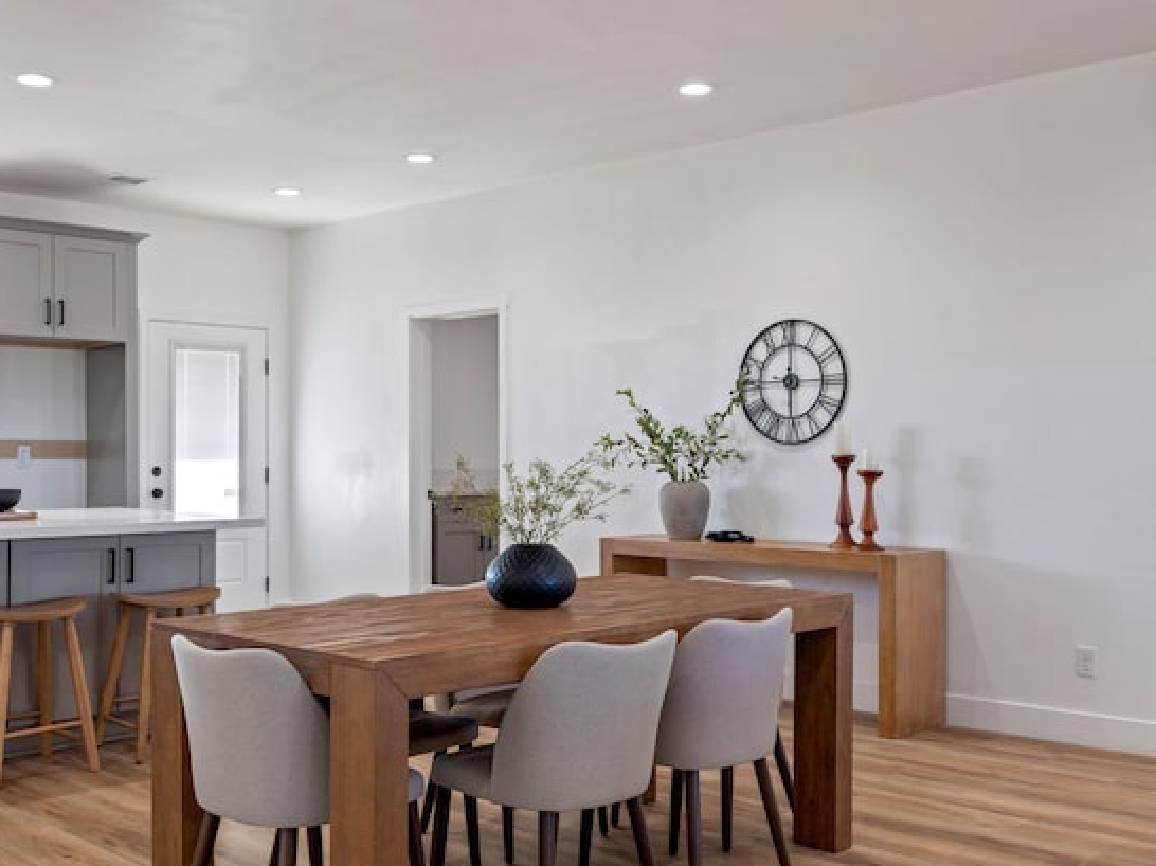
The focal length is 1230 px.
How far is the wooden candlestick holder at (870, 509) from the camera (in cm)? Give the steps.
Opposite edges: (869, 468), (869, 550)
Real span ≈ 35.5 cm
Span in the image = 550 - 468 = 82 px
Distance = focal length * real span / span in the image = 1230 * 35.5 / 82 = 532.5 cm
